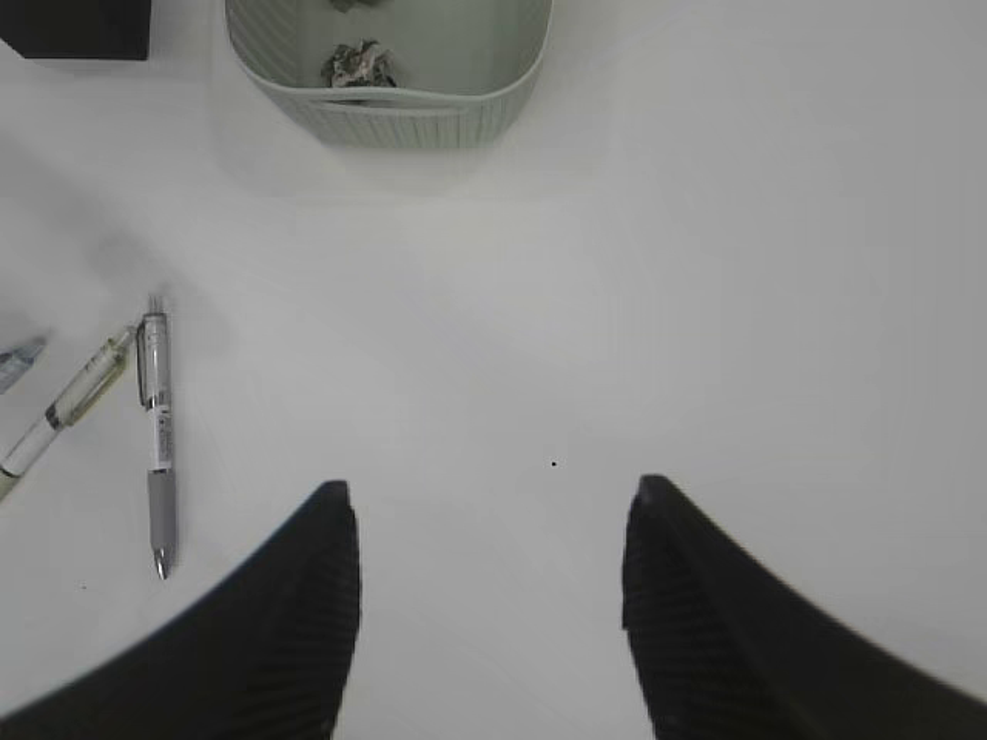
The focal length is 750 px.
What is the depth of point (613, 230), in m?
0.428
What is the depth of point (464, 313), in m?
0.422
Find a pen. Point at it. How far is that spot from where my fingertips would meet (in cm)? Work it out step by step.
Where the fingertips would meet: pixel (489, 499), depth ≈ 12.1 cm
Pen: pixel (151, 335), depth ≈ 41.0 cm
Ahead = object depth - fingertip depth = 41.0 - 12.1 = 28.9 cm
Right of the fingertips ≈ -18.5 cm
Down from the fingertips ≈ -2.8 cm
Straight-line distance = √(ahead² + right² + down²) = √(28.9² + (-18.5)² + (-2.8)²) = 34.4 cm
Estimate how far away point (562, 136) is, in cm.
43.5
